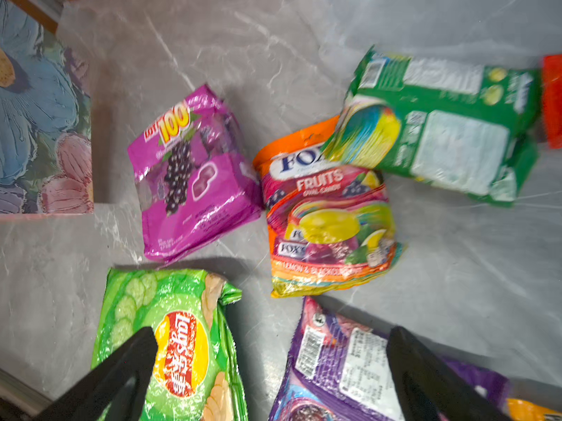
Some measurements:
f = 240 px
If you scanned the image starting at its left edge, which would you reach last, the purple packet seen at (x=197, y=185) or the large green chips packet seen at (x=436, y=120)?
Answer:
The large green chips packet
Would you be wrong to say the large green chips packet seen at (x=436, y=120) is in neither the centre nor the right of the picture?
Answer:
Yes
